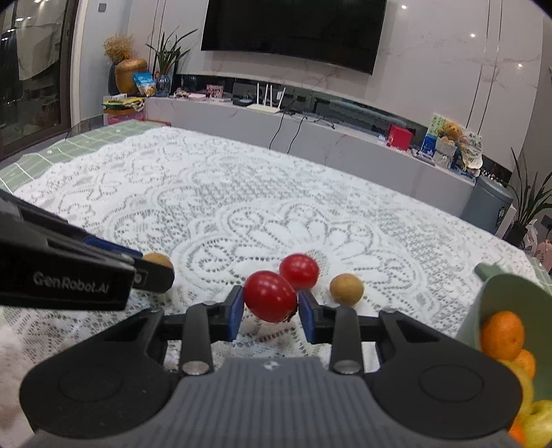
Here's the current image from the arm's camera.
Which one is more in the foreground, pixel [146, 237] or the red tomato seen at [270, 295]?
The red tomato seen at [270, 295], by the look of it.
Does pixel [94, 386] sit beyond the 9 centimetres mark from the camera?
no
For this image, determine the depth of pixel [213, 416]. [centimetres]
4.0 centimetres.
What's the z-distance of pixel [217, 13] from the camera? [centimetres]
Pixel [217, 13] sits about 131.1 centimetres away.
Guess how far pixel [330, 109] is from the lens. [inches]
I'd estimate 61.5 inches.
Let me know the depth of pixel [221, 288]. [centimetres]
Close to 19.8 centimetres.
